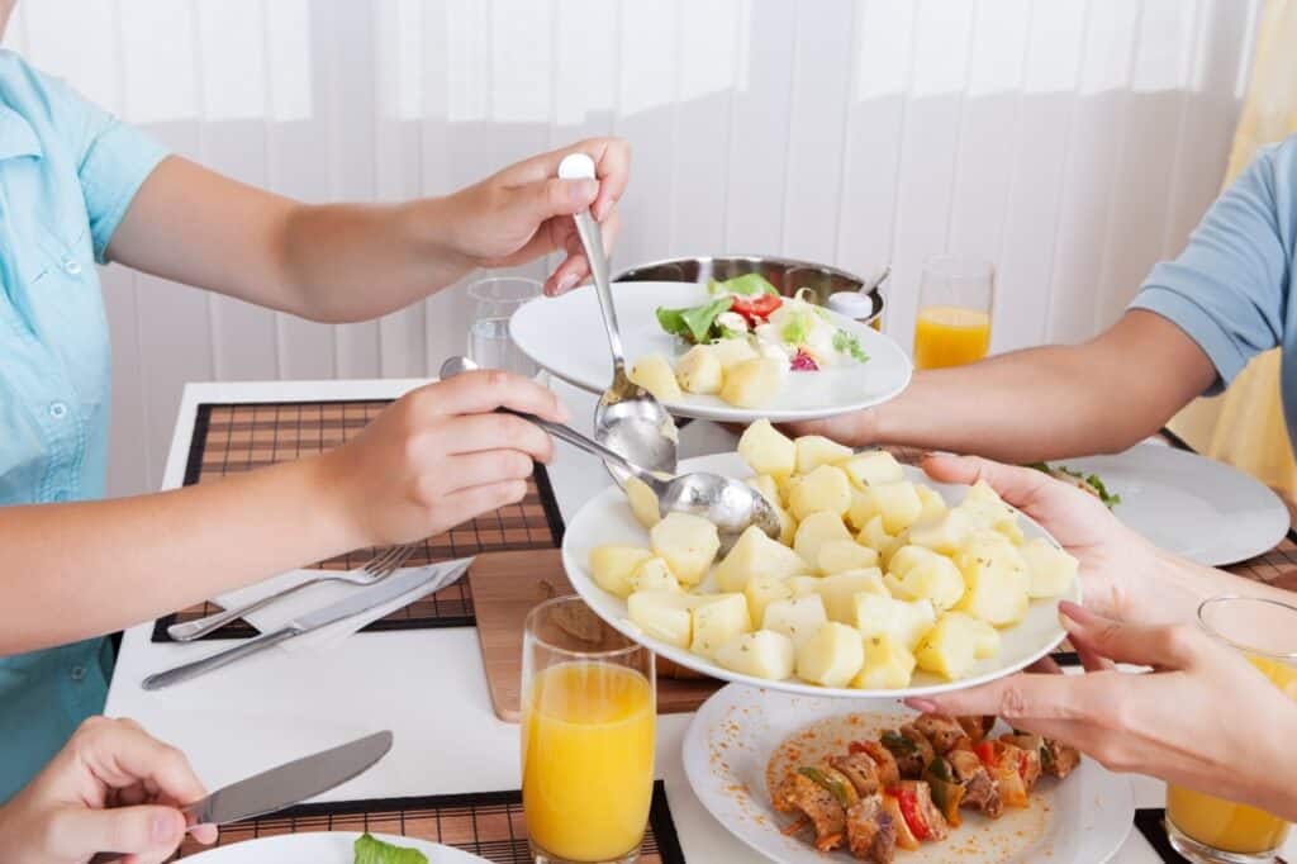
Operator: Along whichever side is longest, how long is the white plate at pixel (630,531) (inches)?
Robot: I'd guess 11.2 inches.
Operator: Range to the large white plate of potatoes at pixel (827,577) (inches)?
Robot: Roughly 50.7 inches from the viewpoint.
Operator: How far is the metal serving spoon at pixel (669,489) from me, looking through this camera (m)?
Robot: Roughly 1.376 meters from the viewpoint.
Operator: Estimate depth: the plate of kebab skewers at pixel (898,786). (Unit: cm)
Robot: About 126.8 centimeters from the camera.
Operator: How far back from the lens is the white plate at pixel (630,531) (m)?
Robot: Looks like 1.361 meters.
